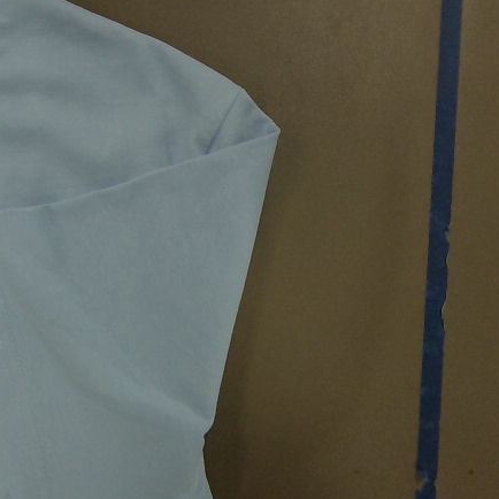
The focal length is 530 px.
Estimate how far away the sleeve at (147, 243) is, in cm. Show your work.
Real size ~ 13.6 cm
Opposite edges: (1, 210), (247, 266)
Size in the image = sqrt((247 - 1)**2 + (266 - 210)**2) = 252 px
Depth = focal length * real size / size in the image = 530 * 13.6 / 252 = 28.6 cm
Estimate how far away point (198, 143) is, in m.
0.278
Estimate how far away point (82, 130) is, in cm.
28.5
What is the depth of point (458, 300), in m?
0.264
